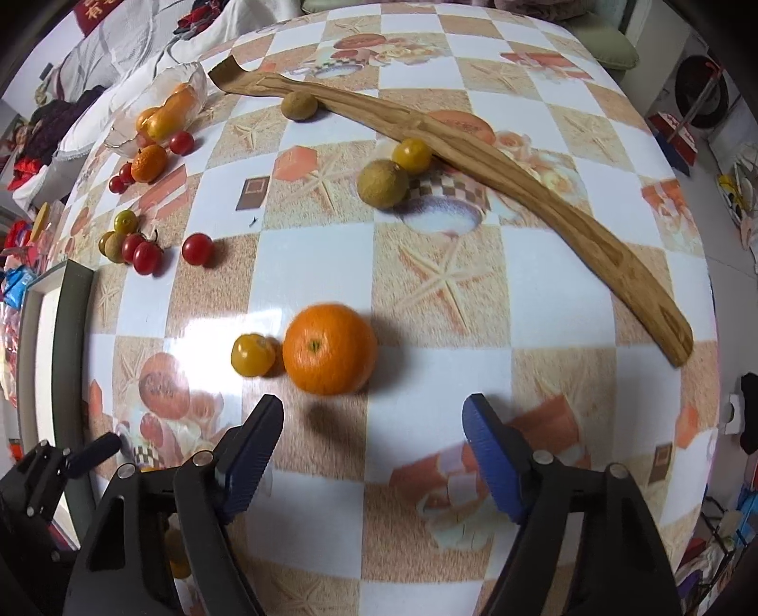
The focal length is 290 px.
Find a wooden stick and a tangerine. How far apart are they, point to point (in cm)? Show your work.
Wooden stick: at (617, 266), depth ≈ 11.3 cm
Tangerine: at (330, 345), depth ≈ 10.4 cm
Offset in the image plane ≈ 15.1 cm
Depth offset = 11.3 - 10.4 = 0.9 cm
Total distance = sqrt(offset in the image plane^2 + depth offset^2) = sqrt(15.1^2 + 0.9^2) = 15.1 cm
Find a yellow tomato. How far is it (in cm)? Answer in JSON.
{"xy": [254, 354], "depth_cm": 12.4}
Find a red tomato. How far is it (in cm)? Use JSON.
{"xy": [198, 247], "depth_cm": 14.2}
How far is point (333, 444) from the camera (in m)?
0.127
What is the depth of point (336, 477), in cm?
12.4
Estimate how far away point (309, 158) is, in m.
0.160
